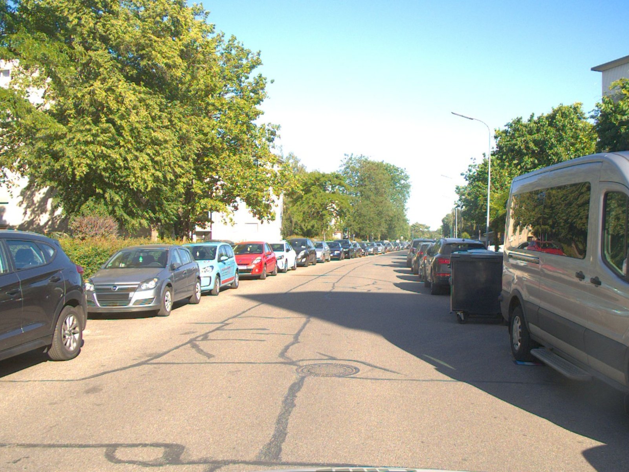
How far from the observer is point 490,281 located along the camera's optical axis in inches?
470

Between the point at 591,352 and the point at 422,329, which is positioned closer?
the point at 591,352

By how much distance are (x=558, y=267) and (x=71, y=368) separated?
5.95 m

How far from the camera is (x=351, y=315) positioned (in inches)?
520

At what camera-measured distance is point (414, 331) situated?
11.0 m

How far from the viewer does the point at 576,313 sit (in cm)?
643

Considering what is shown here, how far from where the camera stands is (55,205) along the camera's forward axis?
33.4 meters

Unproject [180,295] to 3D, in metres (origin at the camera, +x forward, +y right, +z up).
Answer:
(14.40, -3.02, -1.27)

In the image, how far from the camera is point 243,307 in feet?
49.3

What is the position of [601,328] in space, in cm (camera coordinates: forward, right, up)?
(583, 266, -82)

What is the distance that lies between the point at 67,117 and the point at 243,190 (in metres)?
13.4

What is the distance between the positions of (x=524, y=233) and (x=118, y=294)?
8.02 metres

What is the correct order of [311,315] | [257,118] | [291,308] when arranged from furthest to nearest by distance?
1. [257,118]
2. [291,308]
3. [311,315]

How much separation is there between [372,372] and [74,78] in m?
13.2

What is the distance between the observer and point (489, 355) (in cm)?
867

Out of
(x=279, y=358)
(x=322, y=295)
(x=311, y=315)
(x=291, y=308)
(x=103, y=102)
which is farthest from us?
(x=103, y=102)

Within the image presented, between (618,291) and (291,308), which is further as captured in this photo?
(291,308)

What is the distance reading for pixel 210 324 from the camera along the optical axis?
12115 mm

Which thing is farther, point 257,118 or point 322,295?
point 257,118

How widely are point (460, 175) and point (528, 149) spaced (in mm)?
40400

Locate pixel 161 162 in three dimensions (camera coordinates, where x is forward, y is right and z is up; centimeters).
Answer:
(3391, -811, 370)

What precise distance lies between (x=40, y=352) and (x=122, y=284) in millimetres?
4849

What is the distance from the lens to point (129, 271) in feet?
44.2
